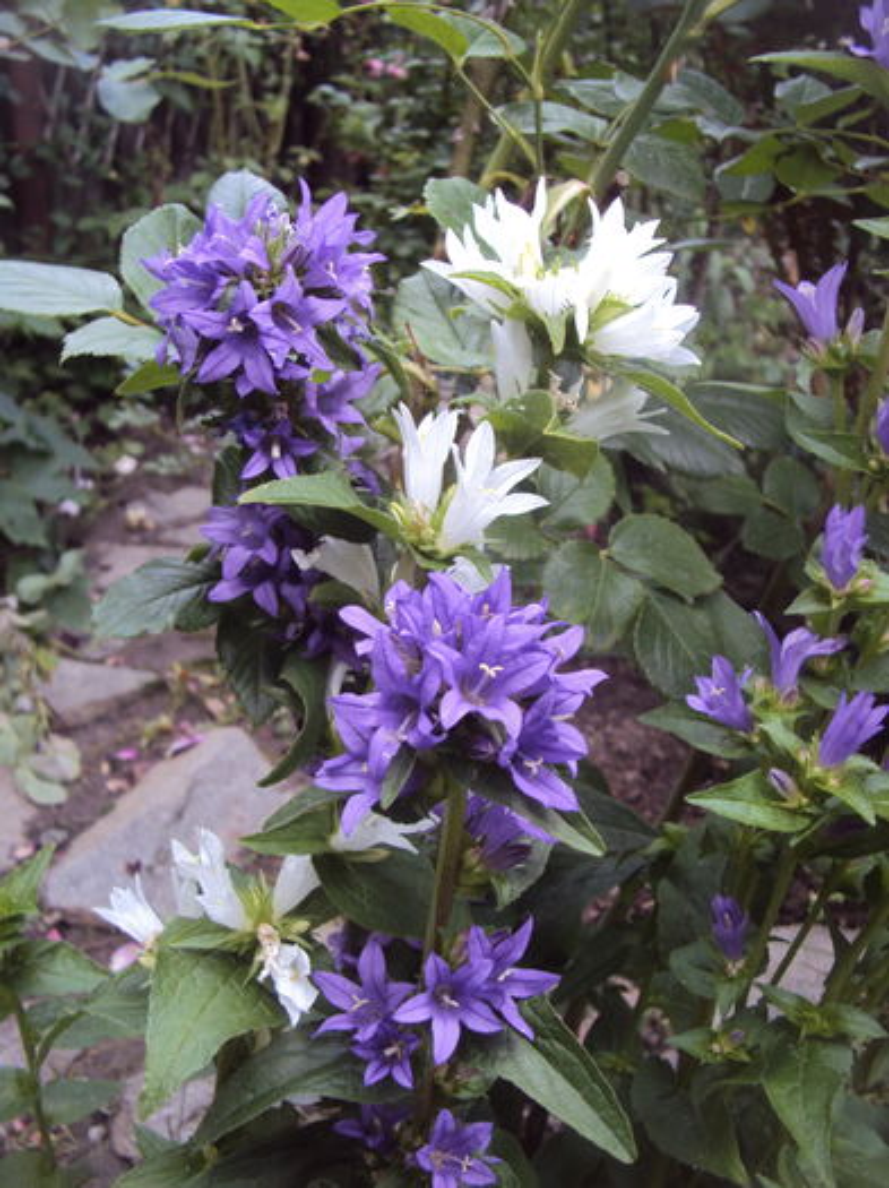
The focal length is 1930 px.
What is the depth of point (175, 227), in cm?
69.4
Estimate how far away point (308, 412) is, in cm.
65.0
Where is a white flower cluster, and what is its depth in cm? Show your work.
Position in the image: (236, 915)
Opposite edges: (98, 915), (415, 851)
Size in the image = √((415 − 98)² + (915 − 851)²) = 323 px
Actual size ≈ 10.9 cm
Distance = focal length × actual size ÷ size in the image = 1930 × 10.9 ÷ 323 = 65.1 cm
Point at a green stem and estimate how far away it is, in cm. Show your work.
Position in the image: (442, 919)
Opposite edges: (419, 1128), (455, 788)
Size in the image = √((455 − 419)² + (1128 − 788)²) = 342 px
Actual size ≈ 10.9 cm
Distance = focal length × actual size ÷ size in the image = 1930 × 10.9 ÷ 342 = 61.5 cm
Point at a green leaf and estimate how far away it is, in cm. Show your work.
Position in the image: (283, 1080)
Opposite edges: (195, 1134), (351, 1057)
Size in the image = √((351 − 195)² + (1134 − 1057)²) = 174 px
Actual size ≈ 5.9 cm
Distance = focal length × actual size ÷ size in the image = 1930 × 5.9 ÷ 174 = 65.4 cm
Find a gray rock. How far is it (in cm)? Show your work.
Position in the image: (164, 820)
Opposite edges: (48, 904), (261, 754)
Size in the image = √((261 − 48)² + (904 − 754)²) = 261 px
Actual size ≈ 18.1 cm
Distance = focal length × actual size ÷ size in the image = 1930 × 18.1 ÷ 261 = 133.8 cm
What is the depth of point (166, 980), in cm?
62.1
